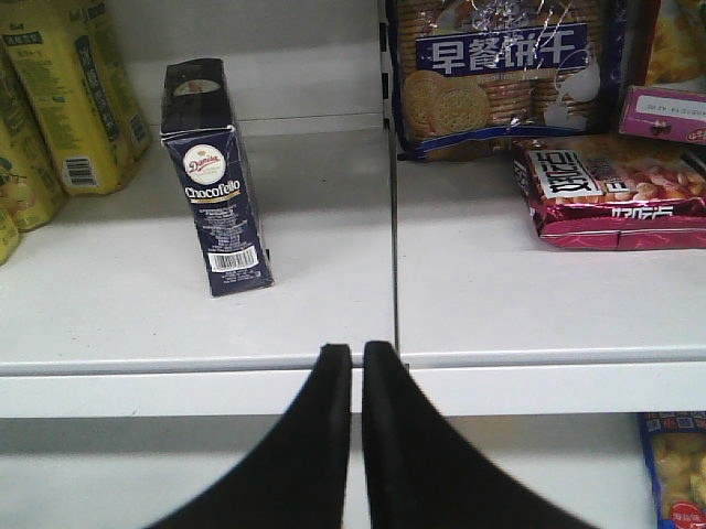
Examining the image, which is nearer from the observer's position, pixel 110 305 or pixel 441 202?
pixel 110 305

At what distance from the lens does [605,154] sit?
40.2cm

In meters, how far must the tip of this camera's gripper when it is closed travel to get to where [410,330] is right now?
0.206

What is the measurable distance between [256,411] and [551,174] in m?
0.254

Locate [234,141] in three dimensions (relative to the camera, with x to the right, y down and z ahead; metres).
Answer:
(-0.068, -0.061, 0.316)

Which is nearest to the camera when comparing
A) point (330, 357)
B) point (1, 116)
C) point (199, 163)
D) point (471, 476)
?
point (471, 476)

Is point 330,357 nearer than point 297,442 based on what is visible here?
No

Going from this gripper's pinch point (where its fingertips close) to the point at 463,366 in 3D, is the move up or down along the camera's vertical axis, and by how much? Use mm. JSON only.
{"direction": "down", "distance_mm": 36}

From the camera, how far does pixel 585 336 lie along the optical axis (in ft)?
0.994

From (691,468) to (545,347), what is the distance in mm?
340

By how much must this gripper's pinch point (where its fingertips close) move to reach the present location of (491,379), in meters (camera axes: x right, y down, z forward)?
(0.075, 0.043, 0.176)

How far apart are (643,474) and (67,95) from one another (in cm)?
64.5

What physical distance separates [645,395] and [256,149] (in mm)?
425

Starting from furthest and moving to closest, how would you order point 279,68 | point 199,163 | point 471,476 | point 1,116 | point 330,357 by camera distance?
point 279,68 → point 1,116 → point 199,163 → point 330,357 → point 471,476

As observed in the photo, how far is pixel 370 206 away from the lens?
45.8 cm

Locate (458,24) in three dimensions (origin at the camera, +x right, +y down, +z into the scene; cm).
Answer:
(8.6, -18.1, 44.8)

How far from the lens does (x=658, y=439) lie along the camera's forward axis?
550 mm

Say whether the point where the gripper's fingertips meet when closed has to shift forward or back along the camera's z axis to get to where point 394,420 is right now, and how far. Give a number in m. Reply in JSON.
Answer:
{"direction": "back", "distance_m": 0.037}

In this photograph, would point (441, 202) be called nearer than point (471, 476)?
No

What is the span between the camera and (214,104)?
0.341m

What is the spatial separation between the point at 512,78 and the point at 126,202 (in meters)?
0.359

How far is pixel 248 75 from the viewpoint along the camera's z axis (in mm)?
570

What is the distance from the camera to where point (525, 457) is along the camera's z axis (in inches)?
22.58

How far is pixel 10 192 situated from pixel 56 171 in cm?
6.0

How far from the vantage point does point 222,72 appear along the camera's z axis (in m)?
0.402

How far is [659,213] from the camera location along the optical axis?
13.47 inches

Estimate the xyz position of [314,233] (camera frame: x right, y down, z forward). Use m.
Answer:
(-0.030, -0.010, 0.432)
